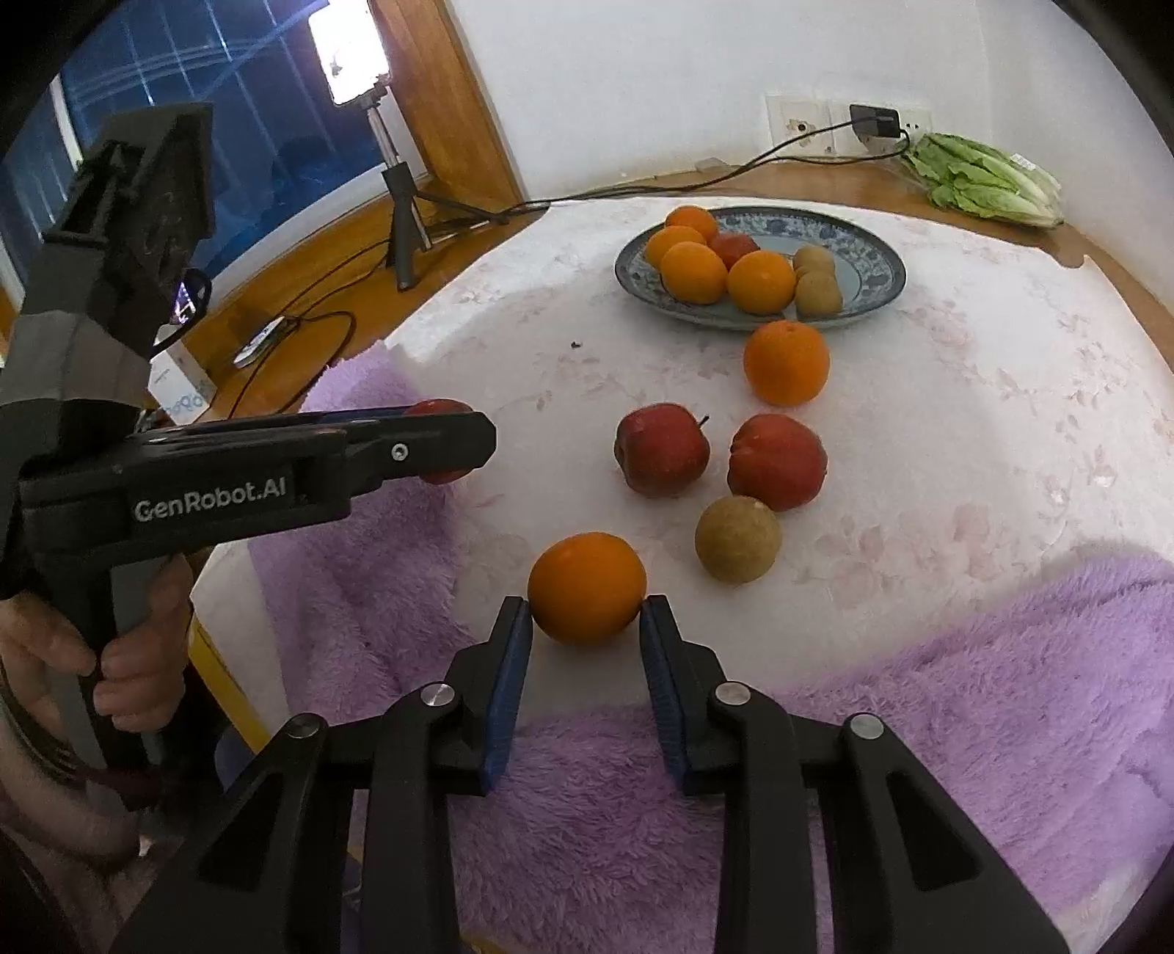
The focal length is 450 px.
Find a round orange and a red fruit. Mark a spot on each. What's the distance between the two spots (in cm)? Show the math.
Round orange: at (588, 584), depth ≈ 10.9 cm
Red fruit: at (776, 459), depth ≈ 12.7 cm
Difference across the image ≈ 6.5 cm
Depth difference = 12.7 − 10.9 = 1.8 cm
Total distance = √(difference across the image² + depth difference²) = √(6.5² + 1.8²) = 6.7 cm
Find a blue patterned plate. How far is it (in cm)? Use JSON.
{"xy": [870, 273], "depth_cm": 20.6}
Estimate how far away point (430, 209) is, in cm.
45.5
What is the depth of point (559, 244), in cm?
34.4
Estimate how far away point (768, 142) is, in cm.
41.1
